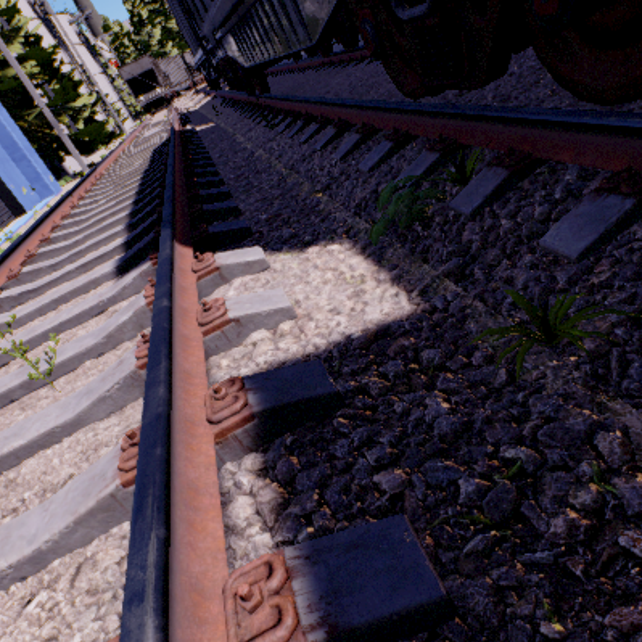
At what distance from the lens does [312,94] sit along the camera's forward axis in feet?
29.7

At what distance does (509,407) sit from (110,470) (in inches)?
48.9

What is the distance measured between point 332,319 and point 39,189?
1763cm

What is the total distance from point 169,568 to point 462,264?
1.69 m

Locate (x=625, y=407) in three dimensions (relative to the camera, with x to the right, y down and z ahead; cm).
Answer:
(79, 23, 129)

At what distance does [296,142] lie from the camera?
20.6 feet

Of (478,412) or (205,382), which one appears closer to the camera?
(478,412)

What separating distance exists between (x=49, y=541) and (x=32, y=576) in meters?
0.15

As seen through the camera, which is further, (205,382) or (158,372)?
(205,382)

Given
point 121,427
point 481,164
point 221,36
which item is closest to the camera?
point 121,427

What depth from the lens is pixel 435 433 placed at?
1.43 metres

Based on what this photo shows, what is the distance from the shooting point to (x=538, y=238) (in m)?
2.05

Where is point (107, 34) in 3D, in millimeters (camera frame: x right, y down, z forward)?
(-27085, -36246, 70122)

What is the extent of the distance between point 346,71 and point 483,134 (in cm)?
786

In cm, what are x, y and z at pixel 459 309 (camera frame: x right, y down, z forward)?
(54, -4, 198)

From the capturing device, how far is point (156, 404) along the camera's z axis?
4.78ft

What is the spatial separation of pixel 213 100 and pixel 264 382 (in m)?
24.4

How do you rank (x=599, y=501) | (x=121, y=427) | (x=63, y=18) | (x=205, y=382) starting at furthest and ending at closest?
(x=63, y=18) → (x=121, y=427) → (x=205, y=382) → (x=599, y=501)

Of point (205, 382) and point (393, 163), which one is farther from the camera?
point (393, 163)

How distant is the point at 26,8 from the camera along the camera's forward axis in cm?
3972

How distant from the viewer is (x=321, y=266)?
9.23 feet

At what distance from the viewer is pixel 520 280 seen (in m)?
1.92

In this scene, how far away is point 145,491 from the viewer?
44.9 inches
